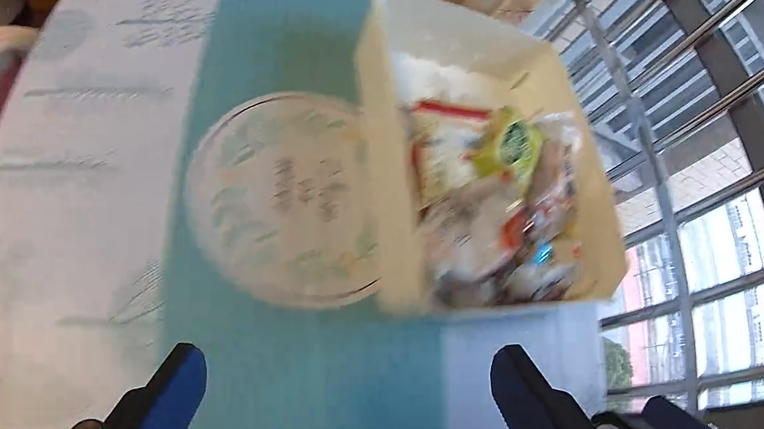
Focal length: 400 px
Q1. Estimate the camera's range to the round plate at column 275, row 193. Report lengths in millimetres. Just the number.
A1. 338

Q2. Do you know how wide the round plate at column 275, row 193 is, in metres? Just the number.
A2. 0.155

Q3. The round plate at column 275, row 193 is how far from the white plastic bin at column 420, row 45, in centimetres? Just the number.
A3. 25.1

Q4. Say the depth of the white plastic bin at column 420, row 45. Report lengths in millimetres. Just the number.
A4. 420

